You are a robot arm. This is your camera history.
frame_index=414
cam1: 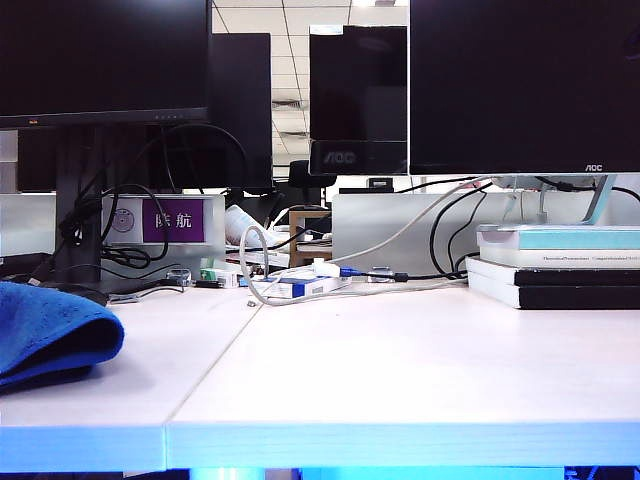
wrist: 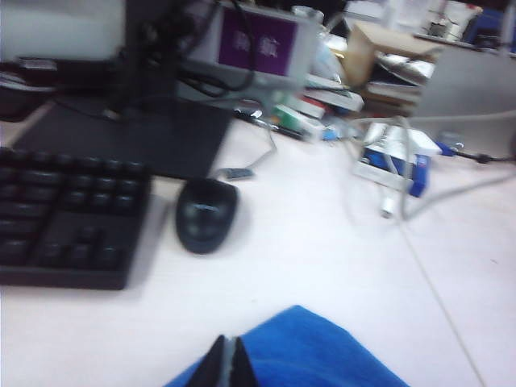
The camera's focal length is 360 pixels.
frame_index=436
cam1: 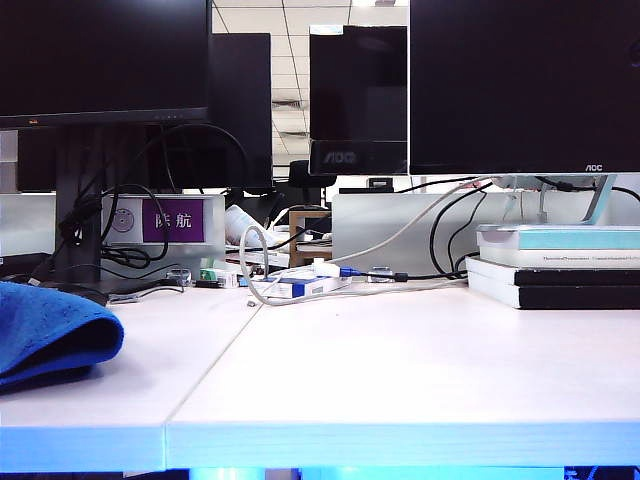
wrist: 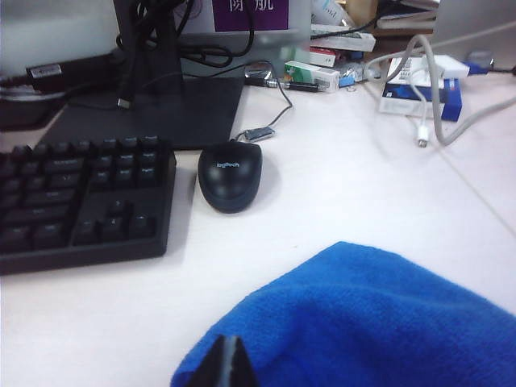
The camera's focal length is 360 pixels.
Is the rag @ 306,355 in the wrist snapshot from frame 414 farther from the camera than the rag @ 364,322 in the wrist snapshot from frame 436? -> yes
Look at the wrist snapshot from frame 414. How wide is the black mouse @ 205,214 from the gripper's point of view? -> approximately 0.054 m
